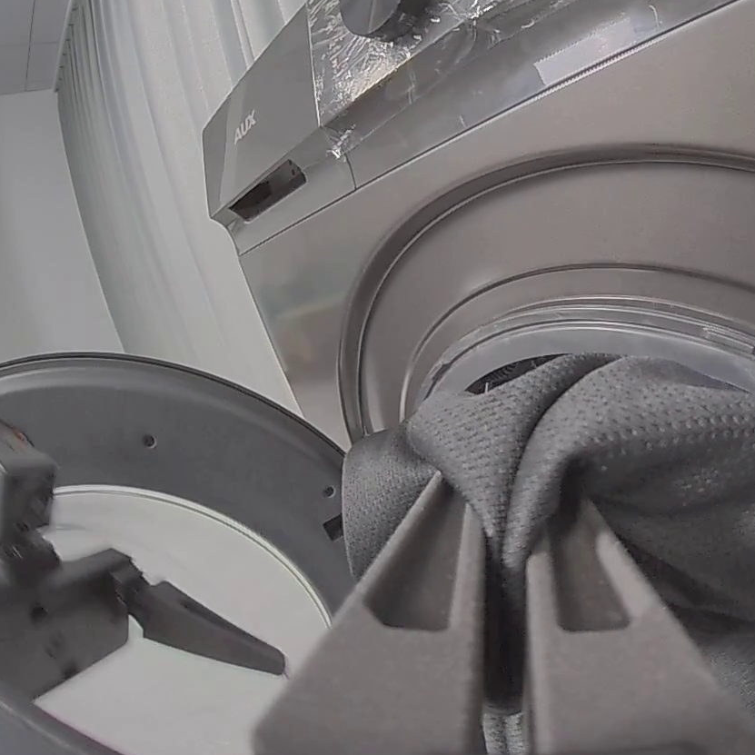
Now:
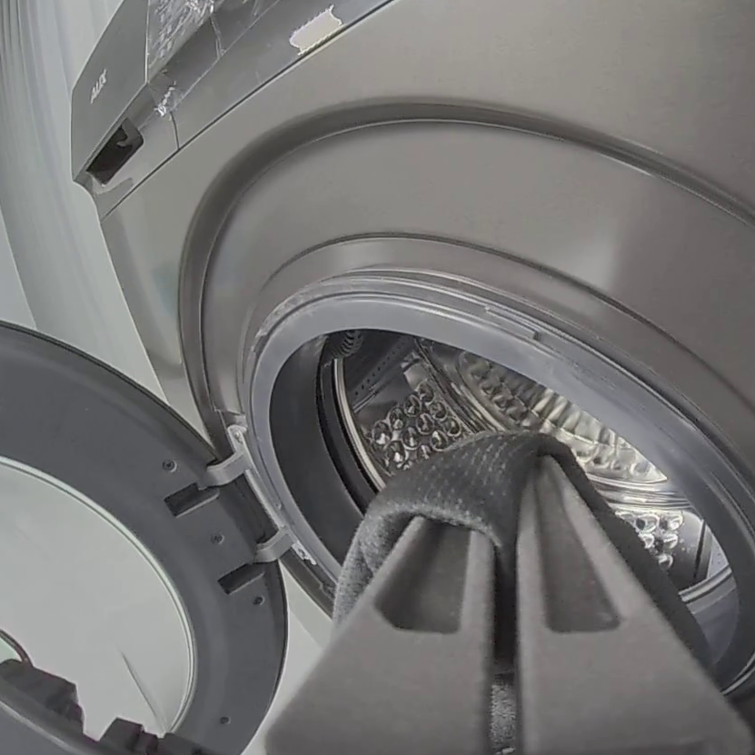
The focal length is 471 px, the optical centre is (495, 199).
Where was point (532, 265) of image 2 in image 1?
[746, 287]
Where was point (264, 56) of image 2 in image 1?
[468, 102]
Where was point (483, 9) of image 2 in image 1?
[714, 64]
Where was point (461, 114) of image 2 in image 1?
[689, 156]
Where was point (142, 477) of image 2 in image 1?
[301, 504]
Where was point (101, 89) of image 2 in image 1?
[248, 130]
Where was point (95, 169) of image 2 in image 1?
[240, 206]
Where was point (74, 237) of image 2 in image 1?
[164, 264]
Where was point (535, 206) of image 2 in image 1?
out of view
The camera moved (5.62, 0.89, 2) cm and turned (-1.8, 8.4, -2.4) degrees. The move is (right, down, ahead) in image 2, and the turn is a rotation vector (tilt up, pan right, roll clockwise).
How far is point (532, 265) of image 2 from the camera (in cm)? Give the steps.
In image 1: (746, 287)
Lens distortion: too large to triangulate
Depth ≈ 15.9 cm
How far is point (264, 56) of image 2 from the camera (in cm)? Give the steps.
In image 1: (468, 102)
Lens distortion: too large to triangulate
Depth ≈ 17.9 cm
